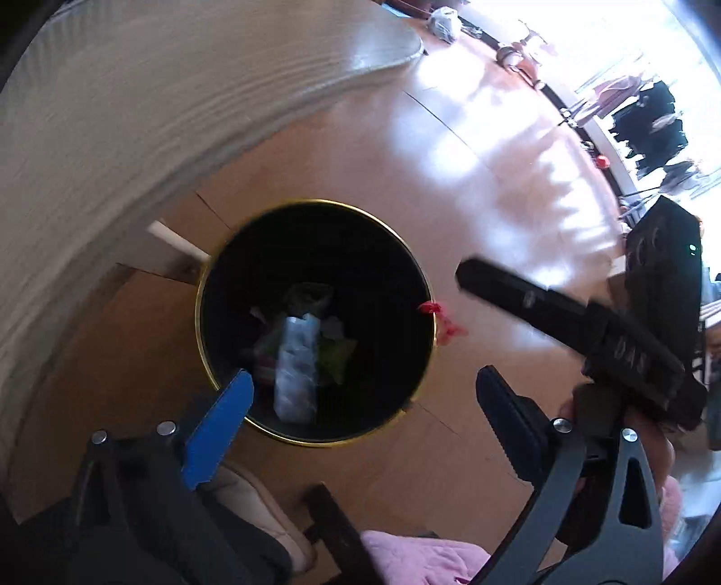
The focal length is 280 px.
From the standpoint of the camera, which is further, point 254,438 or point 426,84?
point 426,84

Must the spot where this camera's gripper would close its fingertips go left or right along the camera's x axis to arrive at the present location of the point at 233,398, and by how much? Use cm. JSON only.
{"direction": "left", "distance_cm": 4.8}

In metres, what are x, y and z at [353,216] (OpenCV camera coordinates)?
(-0.009, -0.078, 0.281)

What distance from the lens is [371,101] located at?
0.759 metres

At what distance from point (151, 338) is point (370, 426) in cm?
41.2

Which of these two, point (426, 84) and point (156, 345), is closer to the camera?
point (156, 345)

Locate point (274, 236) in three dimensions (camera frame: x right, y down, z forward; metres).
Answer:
(-0.101, -0.064, 0.304)

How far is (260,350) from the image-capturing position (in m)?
0.394

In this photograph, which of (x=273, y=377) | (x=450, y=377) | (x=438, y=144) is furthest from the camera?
(x=438, y=144)

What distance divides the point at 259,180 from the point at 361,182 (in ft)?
0.811

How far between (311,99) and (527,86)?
2.878 meters

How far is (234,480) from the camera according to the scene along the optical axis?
0.335 meters

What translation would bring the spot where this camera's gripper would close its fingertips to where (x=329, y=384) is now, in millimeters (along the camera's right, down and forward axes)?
(-52, 114, 298)

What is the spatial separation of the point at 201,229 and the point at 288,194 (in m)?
0.203

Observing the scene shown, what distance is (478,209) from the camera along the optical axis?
803 mm

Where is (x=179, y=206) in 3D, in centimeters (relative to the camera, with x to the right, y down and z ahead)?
(-37.6, -17.6, 46.2)

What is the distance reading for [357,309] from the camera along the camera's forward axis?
440 millimetres

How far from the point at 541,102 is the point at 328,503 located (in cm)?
303.7

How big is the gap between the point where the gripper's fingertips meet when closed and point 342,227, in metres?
0.205

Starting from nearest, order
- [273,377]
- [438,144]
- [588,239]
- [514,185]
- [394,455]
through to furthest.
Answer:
[273,377] → [394,455] → [438,144] → [514,185] → [588,239]

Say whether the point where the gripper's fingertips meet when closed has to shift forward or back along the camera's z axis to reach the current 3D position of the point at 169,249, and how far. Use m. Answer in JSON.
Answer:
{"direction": "forward", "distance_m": 0.048}

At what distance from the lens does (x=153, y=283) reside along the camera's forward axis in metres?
0.412

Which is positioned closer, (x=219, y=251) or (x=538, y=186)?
(x=219, y=251)

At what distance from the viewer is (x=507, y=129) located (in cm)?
110.4

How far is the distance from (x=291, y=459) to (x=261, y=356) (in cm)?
21.8

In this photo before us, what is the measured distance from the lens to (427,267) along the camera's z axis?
66.0 centimetres

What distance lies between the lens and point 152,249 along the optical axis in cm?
15.5
